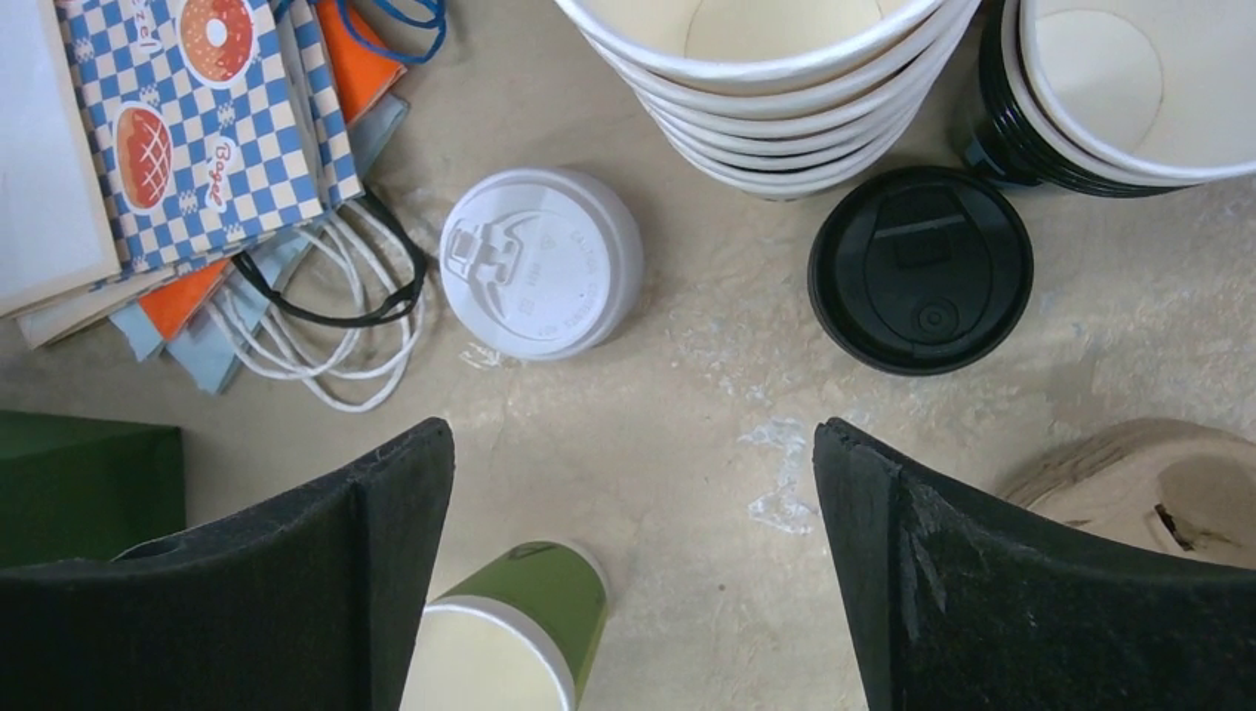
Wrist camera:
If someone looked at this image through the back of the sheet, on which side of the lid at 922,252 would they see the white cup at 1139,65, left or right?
Left
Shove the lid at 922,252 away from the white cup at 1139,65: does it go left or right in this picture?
Left
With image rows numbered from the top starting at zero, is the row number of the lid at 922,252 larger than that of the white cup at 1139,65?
Yes
